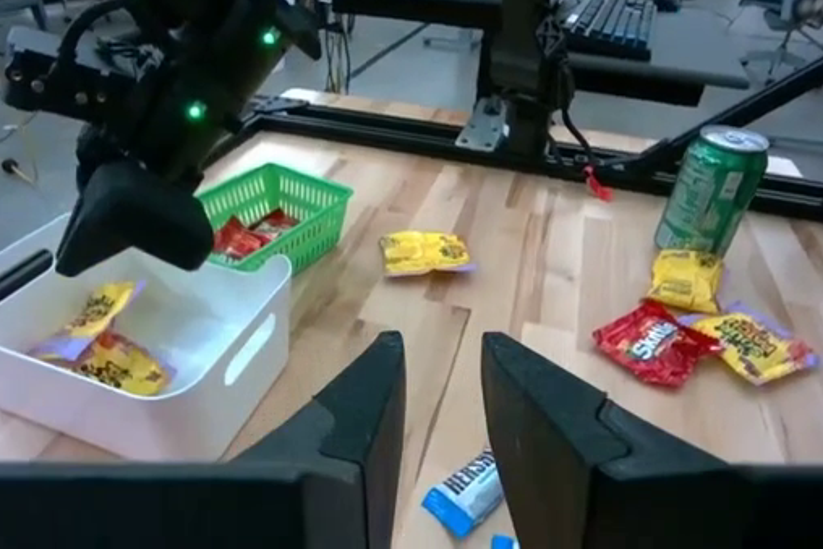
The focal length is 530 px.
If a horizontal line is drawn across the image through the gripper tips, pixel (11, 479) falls below it.
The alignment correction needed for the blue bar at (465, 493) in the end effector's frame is 3 cm to the right and 17 cm down.
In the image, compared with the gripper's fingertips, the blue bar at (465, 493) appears lower.
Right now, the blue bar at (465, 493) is 22 cm from the gripper tips.
